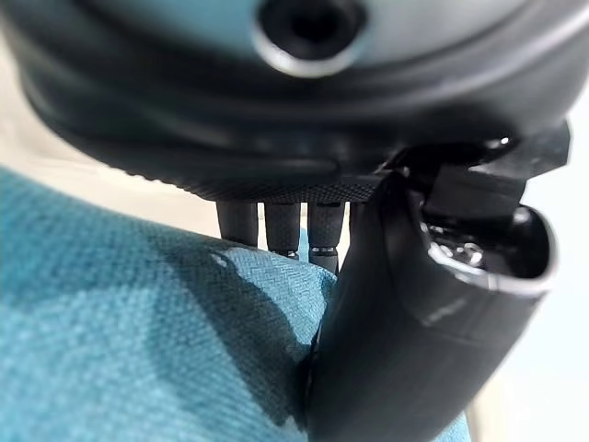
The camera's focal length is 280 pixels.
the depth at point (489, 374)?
about 6.1 cm
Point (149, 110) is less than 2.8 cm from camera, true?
no
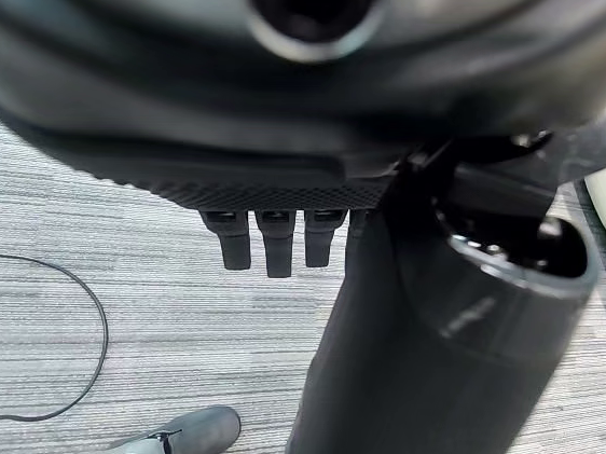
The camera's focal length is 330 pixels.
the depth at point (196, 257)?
about 57.6 cm
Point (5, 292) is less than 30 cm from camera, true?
no
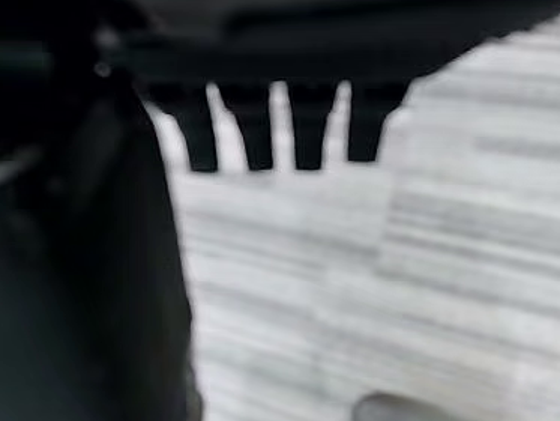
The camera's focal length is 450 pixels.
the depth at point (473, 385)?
about 52.6 cm
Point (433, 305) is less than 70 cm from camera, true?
yes
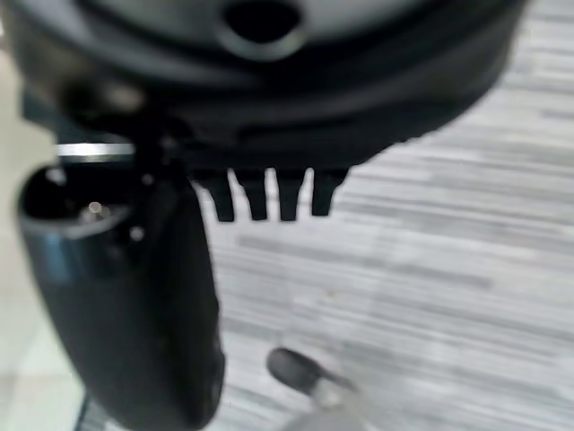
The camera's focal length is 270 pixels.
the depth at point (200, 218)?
about 8.4 cm
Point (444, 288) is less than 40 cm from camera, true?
no
